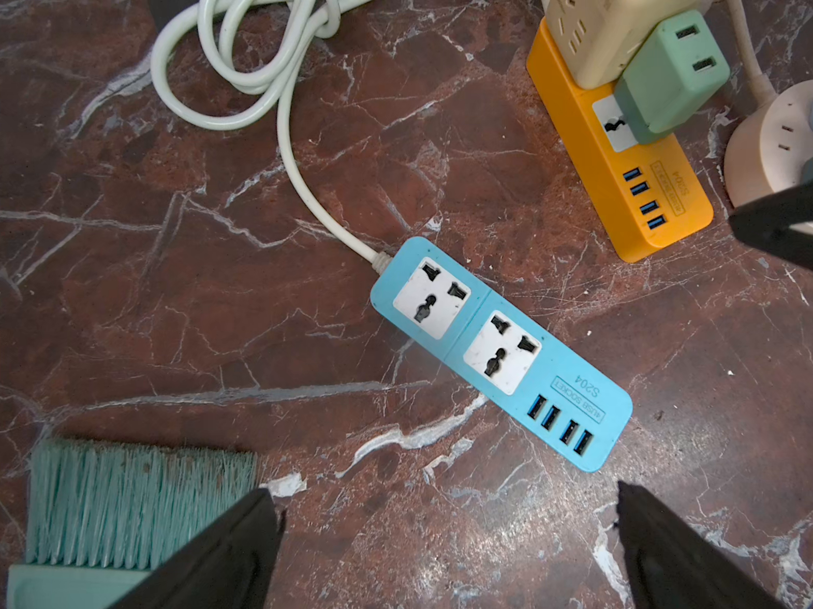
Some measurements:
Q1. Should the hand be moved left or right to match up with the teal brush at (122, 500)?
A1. left

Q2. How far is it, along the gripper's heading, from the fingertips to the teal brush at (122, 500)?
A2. 6.8 cm

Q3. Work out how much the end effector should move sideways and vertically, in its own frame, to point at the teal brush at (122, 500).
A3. left 18.4 cm / down 9.2 cm

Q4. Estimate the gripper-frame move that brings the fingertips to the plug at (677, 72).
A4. right 11.6 cm / up 10.9 cm / forward 14.3 cm

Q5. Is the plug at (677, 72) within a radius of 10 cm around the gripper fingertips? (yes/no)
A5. no

